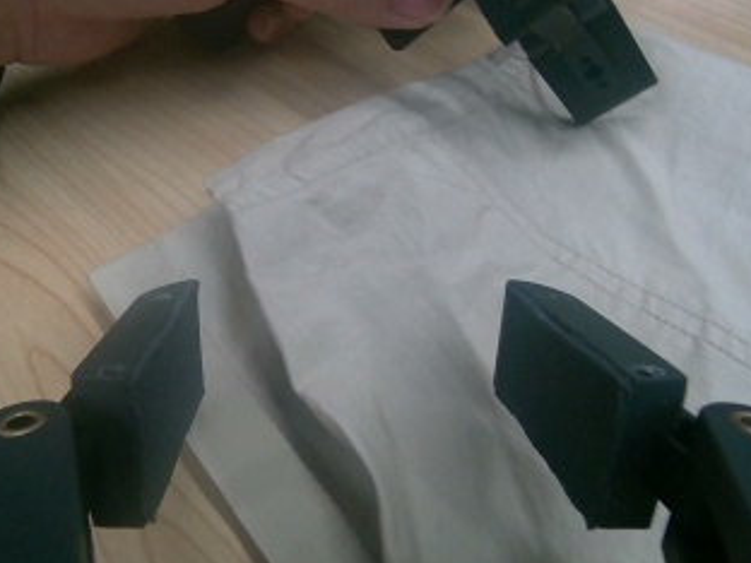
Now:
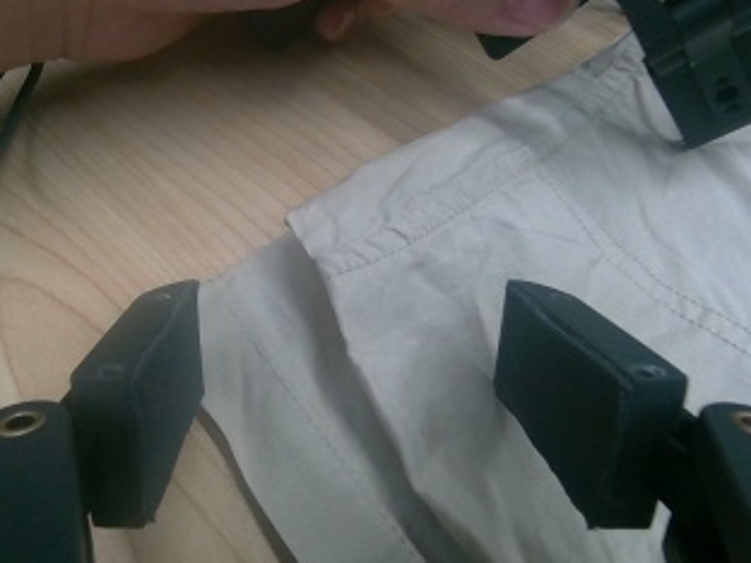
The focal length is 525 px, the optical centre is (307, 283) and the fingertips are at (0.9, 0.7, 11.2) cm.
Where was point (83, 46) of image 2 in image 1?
[33, 52]
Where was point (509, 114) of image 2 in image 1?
[410, 94]
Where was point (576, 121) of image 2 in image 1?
[474, 102]
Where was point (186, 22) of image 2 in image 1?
[129, 30]
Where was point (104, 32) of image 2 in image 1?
[51, 38]
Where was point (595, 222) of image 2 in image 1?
[486, 178]
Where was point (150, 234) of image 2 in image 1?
[97, 212]
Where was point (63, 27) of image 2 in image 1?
[14, 34]
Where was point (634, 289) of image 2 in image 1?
[519, 235]
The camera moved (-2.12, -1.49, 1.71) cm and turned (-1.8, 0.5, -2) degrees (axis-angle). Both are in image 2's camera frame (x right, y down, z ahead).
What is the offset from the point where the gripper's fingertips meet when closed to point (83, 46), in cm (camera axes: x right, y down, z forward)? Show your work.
In image 1: (33, 52)
Lens distortion: small
With the camera's turn undone = (33, 52) rotated by (1.8, -0.5, 2) degrees = (32, 21)
Parallax in x = 32 − 83 = -51 px
Pixels from centre = 32 − 307 = -275 px
Depth = (focal length × move right − pixels from centre × move ahead) / parallax = (525 × (-2.12) − (-275) × 1.71) / (-51) = (-1113 − (-470.25)) / (-51) = -642.75 / (-51) = 12.6 cm
Right of the camera = (x − centre x) × depth / focal length = (83 − 307) × 12.6 / 525 = -5.4 cm
Down from the camera = (y − centre y) × depth / focal length = (46 − 283) × 12.6 / 525 = -5.7 cm
Offset = (right, down, depth) − fingertips = (-5.4, -5.7, 12.6) − (0.9, 0.7, 11.2) = (-6.3, -6.4, 1.4) cm
Would closing now pinch that exact spot? no
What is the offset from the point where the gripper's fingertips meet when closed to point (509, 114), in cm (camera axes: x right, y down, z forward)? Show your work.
In image 1: (410, 94)
Lens distortion: small
With the camera's turn undone = (410, 94) rotated by (1.8, -0.5, 2) degrees = (413, 79)
Parallax in x = 413 − 509 = -96 px
Pixels from centre = 413 − 307 = 106 px
Depth = (focal length × move right − pixels from centre × move ahead) / parallax = (525 × (-2.12) − 106 × 1.71) / (-96) = (-1113 − 181.26) / (-96) = -1294.26 / (-96) = 13.5 cm
Right of the camera = (x − centre x) × depth / focal length = (509 − 307) × 13.5 / 525 = 5.2 cm
Down from the camera = (y − centre y) × depth / focal length = (114 − 283) × 13.5 / 525 = -4.3 cm
Offset = (right, down, depth) − fingertips = (5.2, -4.3, 13.5) − (0.9, 0.7, 11.2) = (4.3, -5.0, 2.3) cm
Would closing now pinch that exact spot? no
